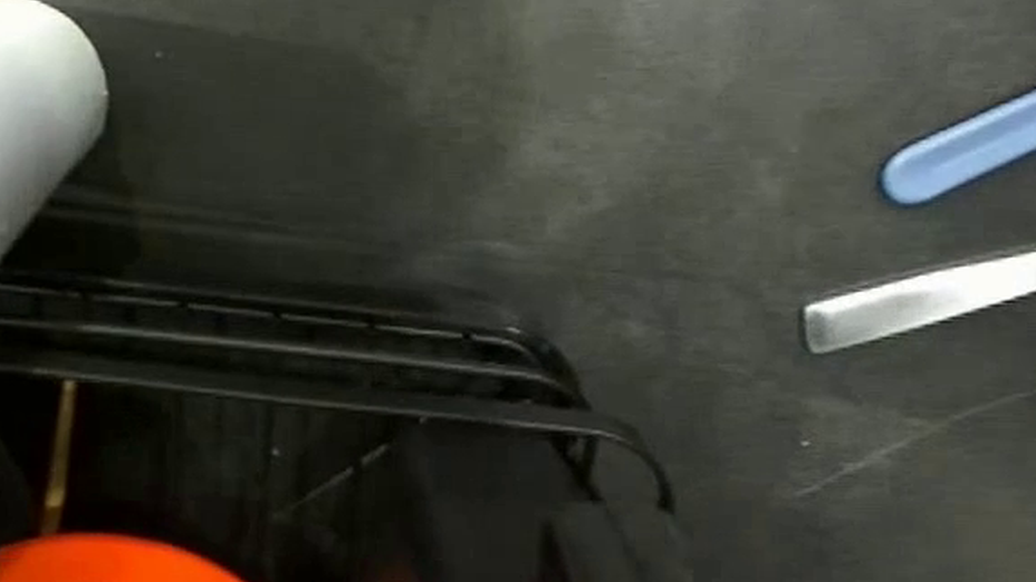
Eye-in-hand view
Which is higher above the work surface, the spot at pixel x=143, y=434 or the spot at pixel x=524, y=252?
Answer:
The spot at pixel x=143, y=434
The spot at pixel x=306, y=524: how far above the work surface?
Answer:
1.1 in
